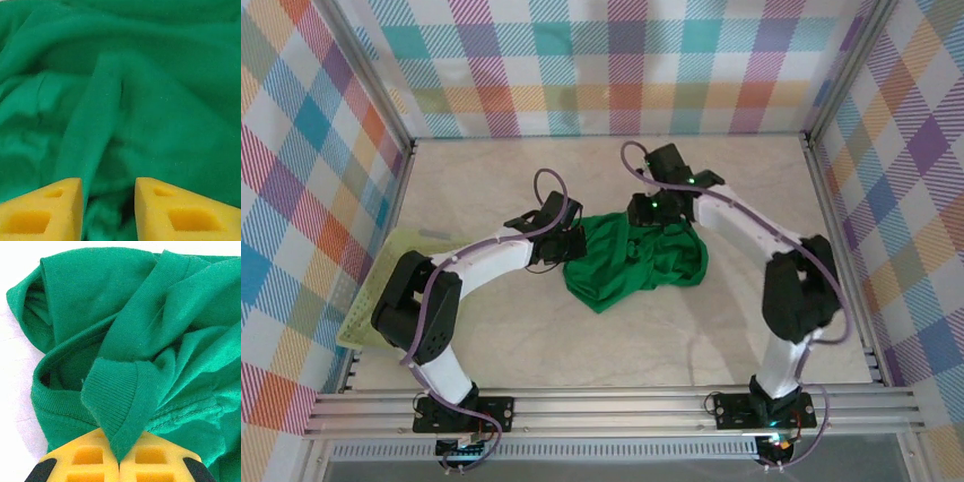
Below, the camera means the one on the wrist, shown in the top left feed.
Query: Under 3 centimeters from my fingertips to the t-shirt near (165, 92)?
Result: nope
